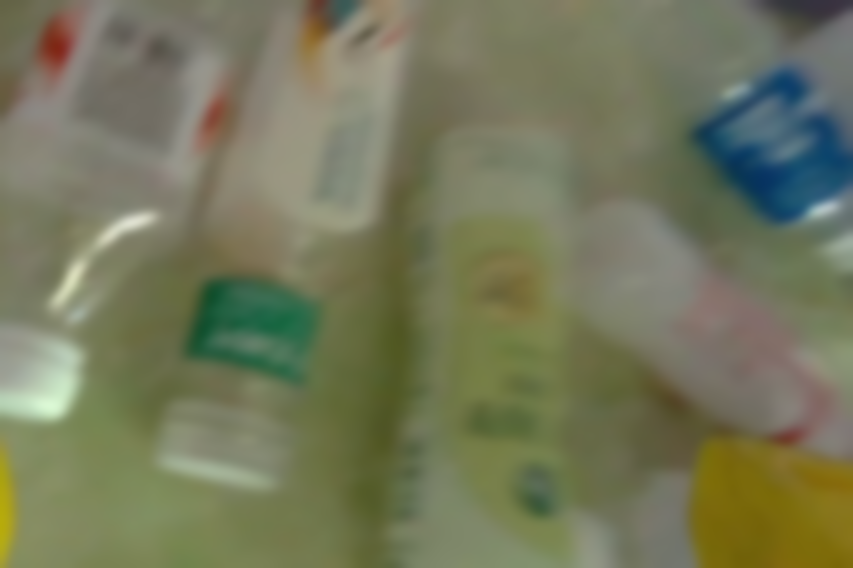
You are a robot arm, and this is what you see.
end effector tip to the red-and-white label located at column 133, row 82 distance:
17.6 centimeters
